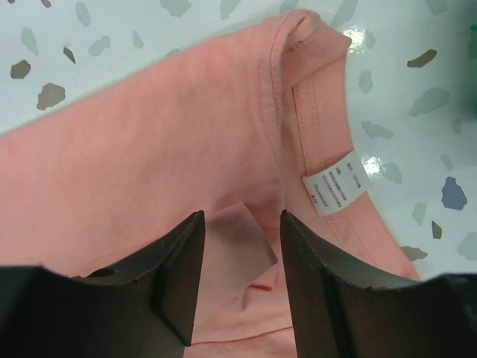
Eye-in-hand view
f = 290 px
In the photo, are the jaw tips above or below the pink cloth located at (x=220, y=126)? below
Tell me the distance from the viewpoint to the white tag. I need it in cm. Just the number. 16.1
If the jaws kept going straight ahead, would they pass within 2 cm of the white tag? no
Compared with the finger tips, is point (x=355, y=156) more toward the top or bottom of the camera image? top
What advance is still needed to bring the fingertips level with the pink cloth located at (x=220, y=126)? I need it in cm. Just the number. 4.3
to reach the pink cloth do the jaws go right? no
